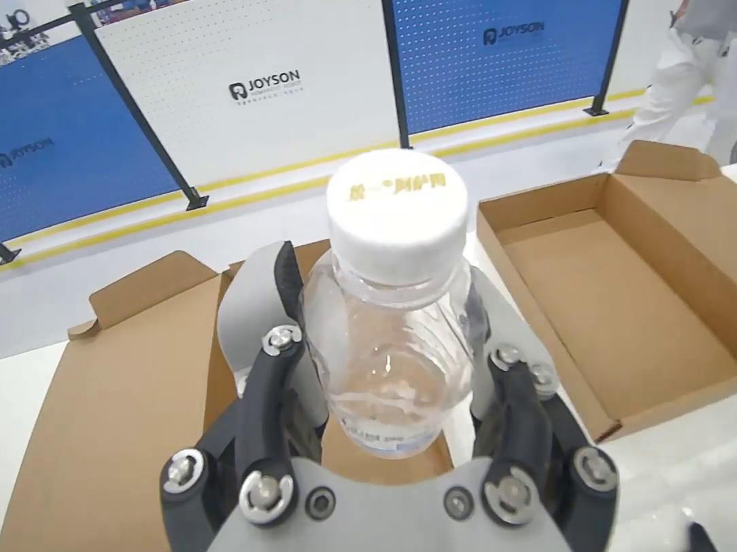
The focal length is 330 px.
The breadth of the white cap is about 3.4 cm.
